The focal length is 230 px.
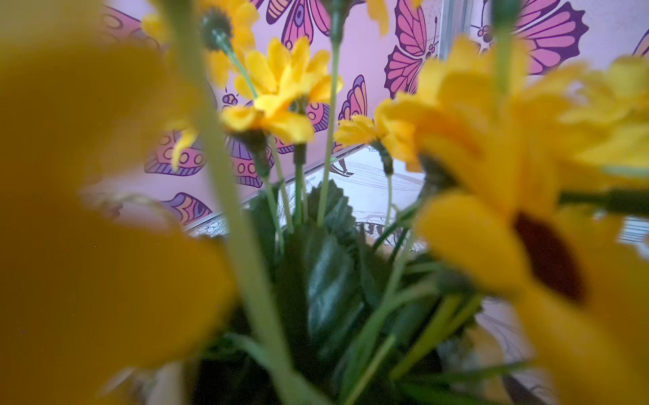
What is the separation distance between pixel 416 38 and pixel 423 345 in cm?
46.9

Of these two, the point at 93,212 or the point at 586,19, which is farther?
the point at 586,19

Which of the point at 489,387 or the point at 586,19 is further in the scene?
the point at 586,19

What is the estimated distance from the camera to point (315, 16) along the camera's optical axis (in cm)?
30.4

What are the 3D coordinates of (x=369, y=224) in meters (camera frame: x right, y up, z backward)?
(0.045, -0.022, -0.204)

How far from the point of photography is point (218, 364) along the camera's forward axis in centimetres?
7.4

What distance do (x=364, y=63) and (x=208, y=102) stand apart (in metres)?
0.389

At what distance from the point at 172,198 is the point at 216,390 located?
0.300 metres

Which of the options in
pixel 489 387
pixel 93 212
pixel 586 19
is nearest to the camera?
pixel 93 212

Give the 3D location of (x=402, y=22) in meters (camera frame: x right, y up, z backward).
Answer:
(0.137, 0.269, -0.371)

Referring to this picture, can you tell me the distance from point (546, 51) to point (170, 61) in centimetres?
47.9

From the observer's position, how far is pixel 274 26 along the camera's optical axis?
286mm

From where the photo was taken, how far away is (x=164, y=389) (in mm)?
60

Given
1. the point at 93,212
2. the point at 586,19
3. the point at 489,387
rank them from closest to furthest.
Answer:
the point at 93,212
the point at 489,387
the point at 586,19

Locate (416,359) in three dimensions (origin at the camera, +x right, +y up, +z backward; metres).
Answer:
(0.029, -0.045, -0.068)

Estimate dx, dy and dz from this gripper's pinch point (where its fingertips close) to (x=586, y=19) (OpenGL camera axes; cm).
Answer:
(33.1, 25.8, -18.5)

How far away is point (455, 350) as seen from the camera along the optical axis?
0.227 feet

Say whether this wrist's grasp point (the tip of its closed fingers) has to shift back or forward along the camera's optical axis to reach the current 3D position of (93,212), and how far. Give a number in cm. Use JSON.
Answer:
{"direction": "back", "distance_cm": 5.8}

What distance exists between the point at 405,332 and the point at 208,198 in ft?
1.085

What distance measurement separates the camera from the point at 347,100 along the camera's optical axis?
0.381m

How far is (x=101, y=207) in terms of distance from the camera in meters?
0.039

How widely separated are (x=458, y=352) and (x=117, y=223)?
3.58 inches

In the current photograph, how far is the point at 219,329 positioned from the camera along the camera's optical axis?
0.072 m

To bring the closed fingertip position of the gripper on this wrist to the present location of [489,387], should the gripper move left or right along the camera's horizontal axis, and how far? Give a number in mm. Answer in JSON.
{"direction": "right", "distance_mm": 44}

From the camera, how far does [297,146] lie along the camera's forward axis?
4.01 inches
